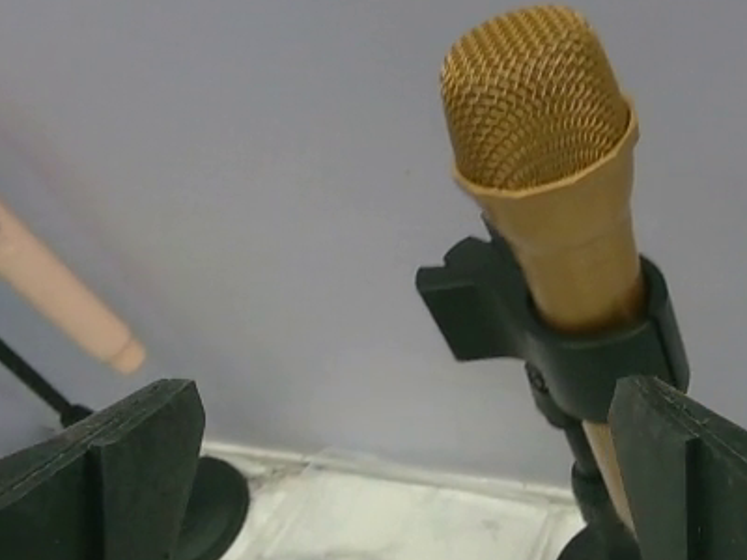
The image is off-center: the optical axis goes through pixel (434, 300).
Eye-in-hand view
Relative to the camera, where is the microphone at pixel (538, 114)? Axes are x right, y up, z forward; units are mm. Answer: (24, 43, 168)
